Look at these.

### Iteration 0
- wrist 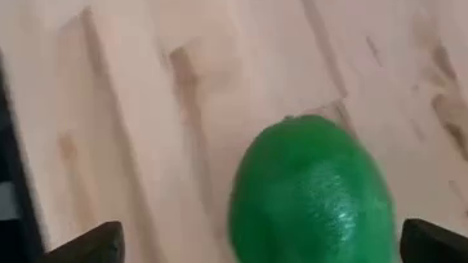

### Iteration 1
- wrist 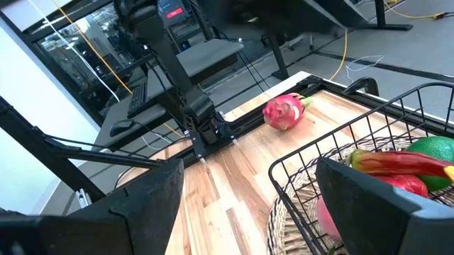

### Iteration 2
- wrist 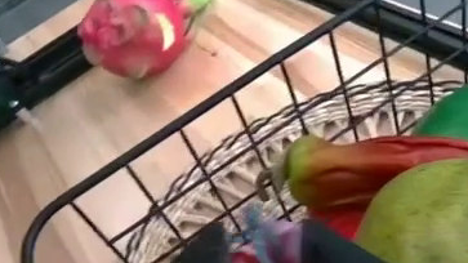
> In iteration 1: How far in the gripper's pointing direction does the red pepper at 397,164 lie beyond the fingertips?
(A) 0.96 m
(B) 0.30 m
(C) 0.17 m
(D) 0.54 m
C
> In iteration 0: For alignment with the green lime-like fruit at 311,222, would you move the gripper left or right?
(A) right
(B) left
A
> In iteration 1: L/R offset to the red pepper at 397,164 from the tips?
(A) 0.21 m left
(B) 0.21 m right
B
